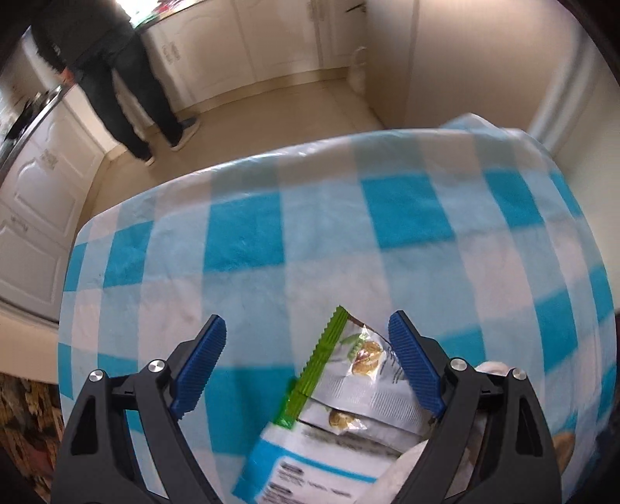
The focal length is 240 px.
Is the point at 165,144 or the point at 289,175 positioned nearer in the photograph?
the point at 289,175

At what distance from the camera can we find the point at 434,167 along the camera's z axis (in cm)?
16.2

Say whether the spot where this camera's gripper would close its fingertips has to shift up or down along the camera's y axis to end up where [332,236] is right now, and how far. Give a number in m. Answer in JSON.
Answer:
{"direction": "up", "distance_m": 0.046}

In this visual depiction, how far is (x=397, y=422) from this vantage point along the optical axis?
0.09 meters

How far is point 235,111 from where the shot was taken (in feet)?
3.87

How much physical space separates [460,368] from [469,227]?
11.7 cm

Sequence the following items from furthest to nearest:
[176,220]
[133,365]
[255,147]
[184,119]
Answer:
[184,119]
[255,147]
[176,220]
[133,365]

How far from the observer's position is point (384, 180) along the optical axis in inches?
6.42

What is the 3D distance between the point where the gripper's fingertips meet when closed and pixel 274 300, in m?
0.02

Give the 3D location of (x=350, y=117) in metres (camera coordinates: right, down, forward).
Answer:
(0.213, -0.666, 1.018)

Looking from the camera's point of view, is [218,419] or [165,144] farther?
[165,144]

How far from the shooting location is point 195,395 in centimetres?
7.2

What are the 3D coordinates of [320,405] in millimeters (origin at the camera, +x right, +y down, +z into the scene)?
(7, 79, 106)

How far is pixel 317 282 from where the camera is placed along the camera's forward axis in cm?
14.0

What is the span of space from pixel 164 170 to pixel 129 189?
0.885 feet

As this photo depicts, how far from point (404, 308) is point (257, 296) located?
8.8 centimetres

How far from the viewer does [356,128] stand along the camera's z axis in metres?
0.98

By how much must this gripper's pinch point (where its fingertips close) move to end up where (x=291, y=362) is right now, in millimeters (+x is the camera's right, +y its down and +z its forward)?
(-9, 26, -8)

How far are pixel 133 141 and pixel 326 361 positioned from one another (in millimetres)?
1439

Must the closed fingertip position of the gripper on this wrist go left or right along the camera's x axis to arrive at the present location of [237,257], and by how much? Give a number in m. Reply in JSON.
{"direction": "left", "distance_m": 0.046}

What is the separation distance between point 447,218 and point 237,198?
0.16 meters

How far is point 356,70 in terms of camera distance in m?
0.93

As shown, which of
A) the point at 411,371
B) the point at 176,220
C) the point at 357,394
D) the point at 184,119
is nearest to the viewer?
the point at 411,371

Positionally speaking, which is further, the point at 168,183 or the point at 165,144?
the point at 165,144

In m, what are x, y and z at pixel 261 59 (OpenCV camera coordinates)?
(-0.261, -1.114, 1.015)

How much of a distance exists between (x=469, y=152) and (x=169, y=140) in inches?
54.74

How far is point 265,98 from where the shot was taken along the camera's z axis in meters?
1.19
